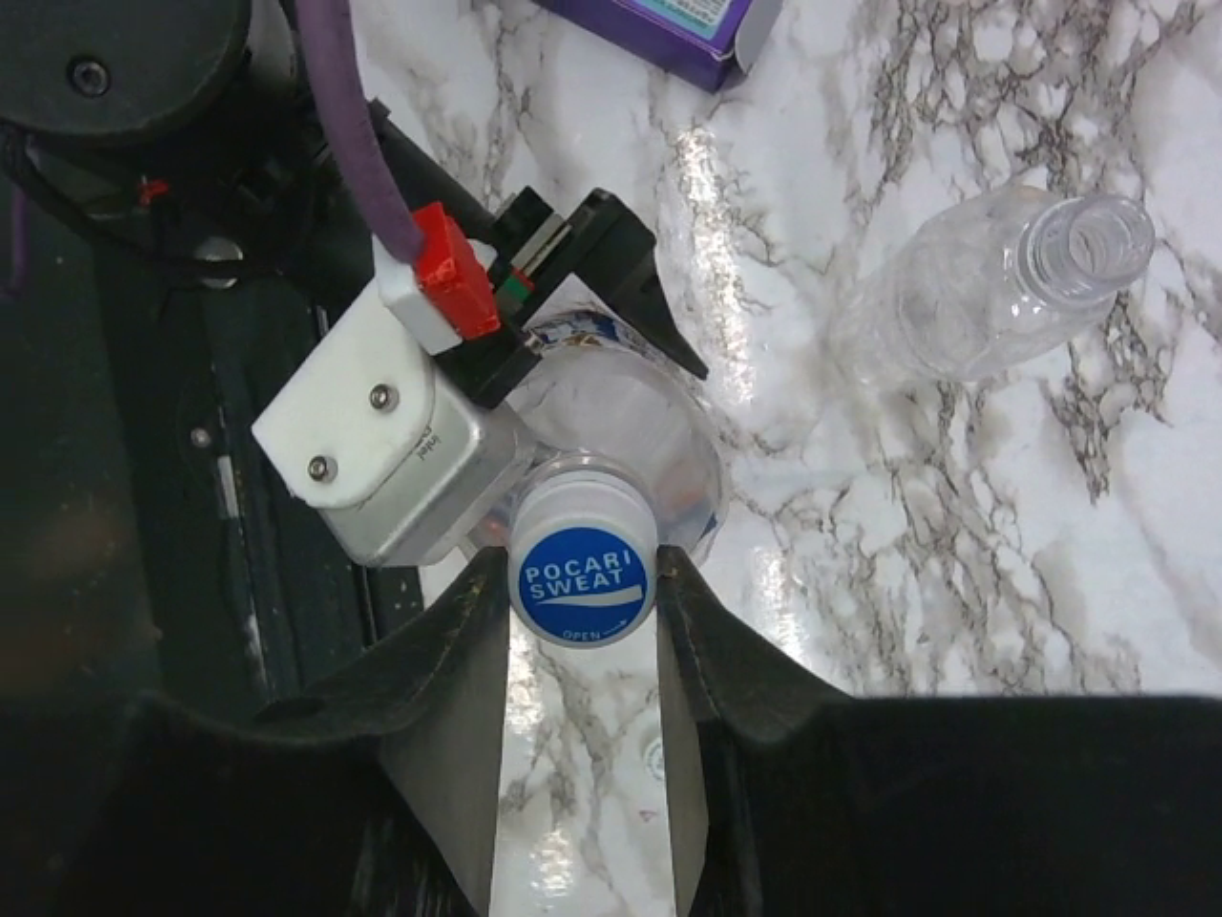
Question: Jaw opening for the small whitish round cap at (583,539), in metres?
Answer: Approximately 0.026 m

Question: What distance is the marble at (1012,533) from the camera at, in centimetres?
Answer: Approximately 40.7 cm

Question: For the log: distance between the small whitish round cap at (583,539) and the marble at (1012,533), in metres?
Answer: Approximately 0.354 m

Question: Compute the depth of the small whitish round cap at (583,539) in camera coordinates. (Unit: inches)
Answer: Approximately 5.2 in

